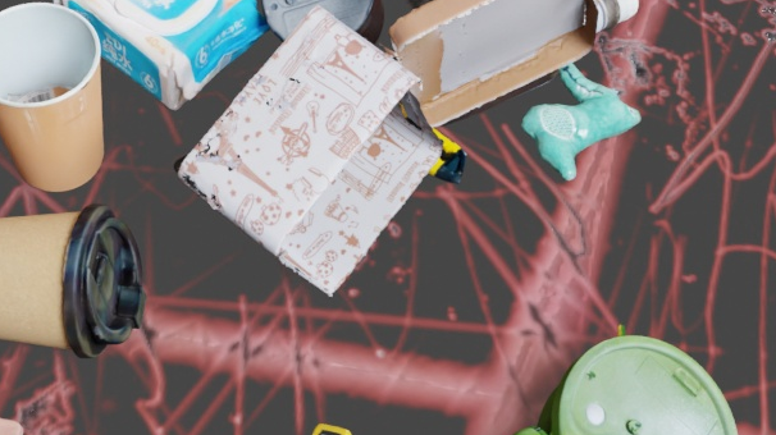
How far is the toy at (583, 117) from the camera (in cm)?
85.9
